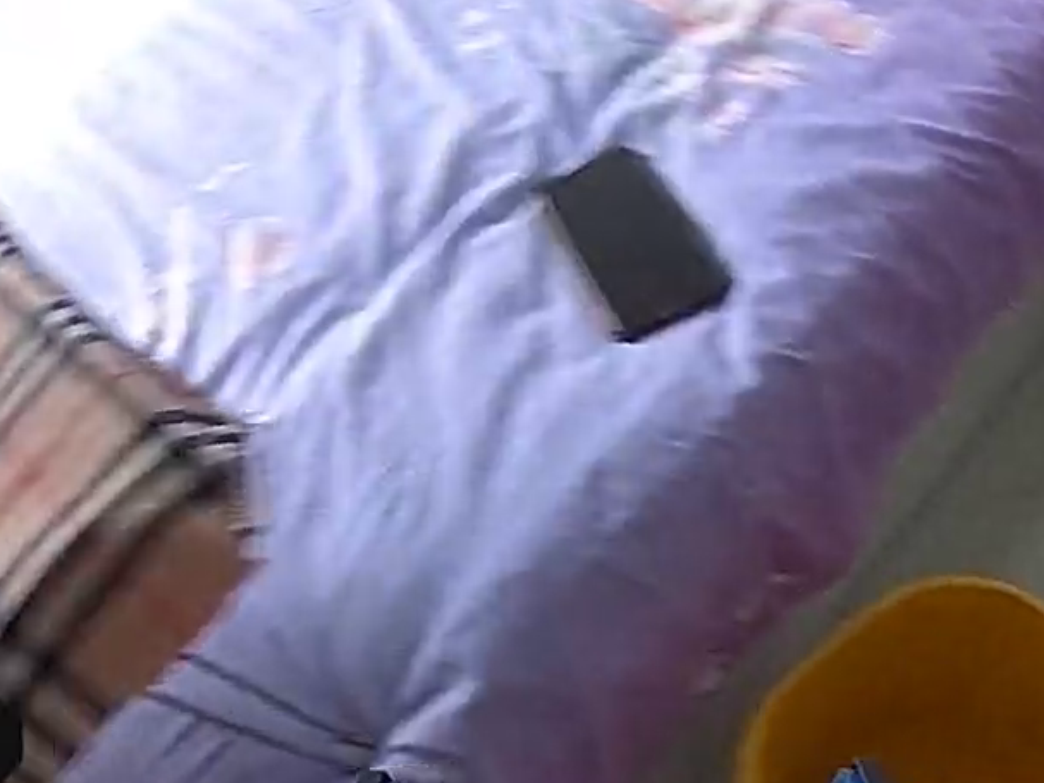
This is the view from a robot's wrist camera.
- If a hook dragged the yellow bin at x=951, y=684 horizontally until it reached the nearer side edge of the picture, would it move left or right?
= right
- In normalised coordinates running from -1 at the right edge to +1 at the left edge, is the yellow bin at x=951, y=684's horizontal coordinate negative or positive?
= negative
